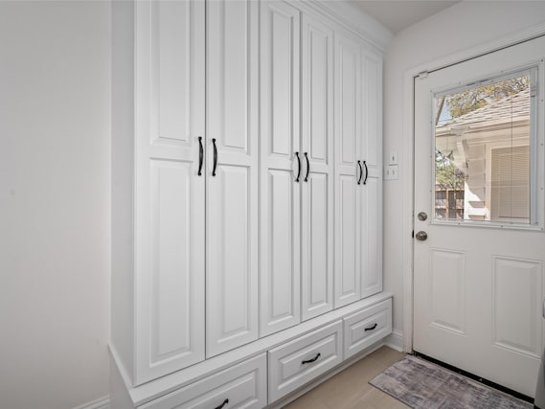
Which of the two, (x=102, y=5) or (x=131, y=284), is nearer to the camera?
(x=131, y=284)

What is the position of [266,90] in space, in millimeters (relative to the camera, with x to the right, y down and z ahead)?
(-32, -640, 1611)

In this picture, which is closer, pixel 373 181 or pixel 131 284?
pixel 131 284

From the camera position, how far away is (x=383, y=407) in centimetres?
169

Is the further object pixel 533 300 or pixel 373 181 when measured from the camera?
pixel 373 181

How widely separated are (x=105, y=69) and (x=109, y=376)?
1680 millimetres

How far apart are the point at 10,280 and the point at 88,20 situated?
53.5 inches

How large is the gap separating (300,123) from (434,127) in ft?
3.73

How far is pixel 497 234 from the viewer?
1884 millimetres

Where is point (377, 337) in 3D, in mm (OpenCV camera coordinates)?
(830, 1048, 2250)

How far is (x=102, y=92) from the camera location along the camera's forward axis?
5.15 ft

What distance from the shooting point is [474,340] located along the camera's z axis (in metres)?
1.96

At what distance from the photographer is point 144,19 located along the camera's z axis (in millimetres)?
1217

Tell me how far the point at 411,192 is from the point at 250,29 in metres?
1.68

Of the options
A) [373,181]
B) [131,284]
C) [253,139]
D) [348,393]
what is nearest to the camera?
[131,284]

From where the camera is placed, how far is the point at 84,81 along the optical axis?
59.7 inches

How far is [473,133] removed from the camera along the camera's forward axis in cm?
199

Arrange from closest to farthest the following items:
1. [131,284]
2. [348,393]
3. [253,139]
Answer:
[131,284], [253,139], [348,393]

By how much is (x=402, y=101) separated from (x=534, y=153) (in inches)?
38.7

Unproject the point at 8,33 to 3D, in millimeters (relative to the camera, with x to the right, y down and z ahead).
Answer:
(-1208, -784, 1326)

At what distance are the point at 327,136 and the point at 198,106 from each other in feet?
3.05

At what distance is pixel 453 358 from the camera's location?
206 centimetres

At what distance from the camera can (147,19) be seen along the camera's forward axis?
48.2 inches
